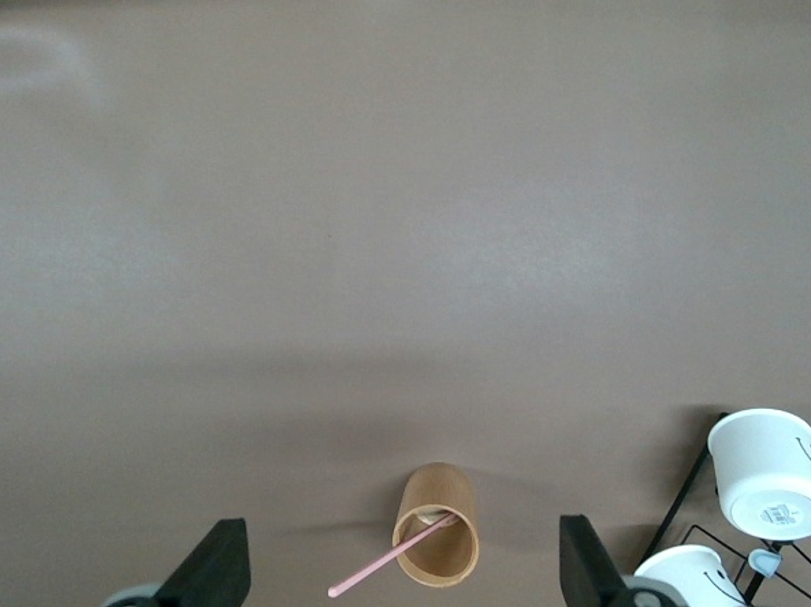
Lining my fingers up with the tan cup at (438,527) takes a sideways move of 0.011m to the right.
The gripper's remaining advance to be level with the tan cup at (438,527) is 0.347m.
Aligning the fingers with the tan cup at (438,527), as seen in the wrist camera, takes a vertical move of 0.179m down.
